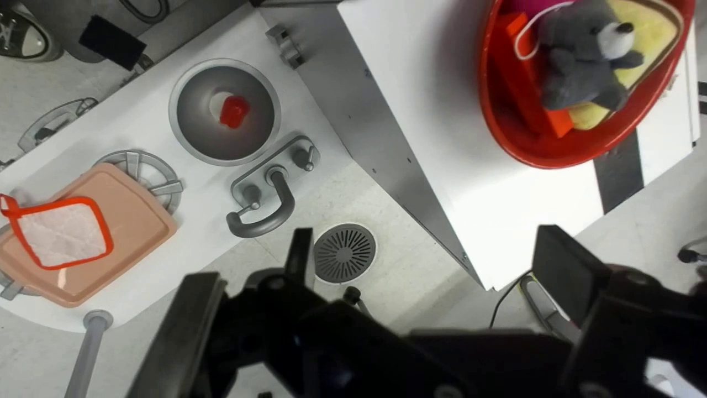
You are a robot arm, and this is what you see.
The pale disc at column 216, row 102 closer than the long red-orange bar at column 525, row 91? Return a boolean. false
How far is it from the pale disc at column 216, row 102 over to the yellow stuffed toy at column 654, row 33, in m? 0.543 meters
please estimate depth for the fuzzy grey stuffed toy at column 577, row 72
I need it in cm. 23.5 centimeters
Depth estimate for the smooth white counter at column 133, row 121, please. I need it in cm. 58.2 centimeters
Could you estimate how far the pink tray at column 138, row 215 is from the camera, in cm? 61.4 centimeters
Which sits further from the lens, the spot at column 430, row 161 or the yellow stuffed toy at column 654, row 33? the spot at column 430, row 161
